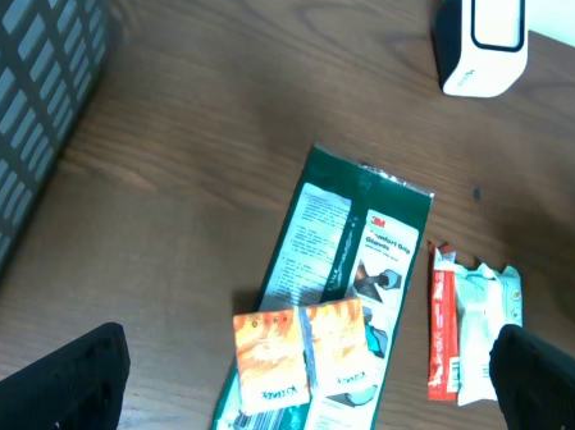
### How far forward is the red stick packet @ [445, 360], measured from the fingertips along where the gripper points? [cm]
21.8

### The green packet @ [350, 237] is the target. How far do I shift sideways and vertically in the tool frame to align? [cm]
right 4.2; down 14.1

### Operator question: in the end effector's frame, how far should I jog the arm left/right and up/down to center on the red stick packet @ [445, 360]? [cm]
right 13.2; down 24.0

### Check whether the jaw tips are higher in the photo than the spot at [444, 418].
yes

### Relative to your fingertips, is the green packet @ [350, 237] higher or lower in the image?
higher

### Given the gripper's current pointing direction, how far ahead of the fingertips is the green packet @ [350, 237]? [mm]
282

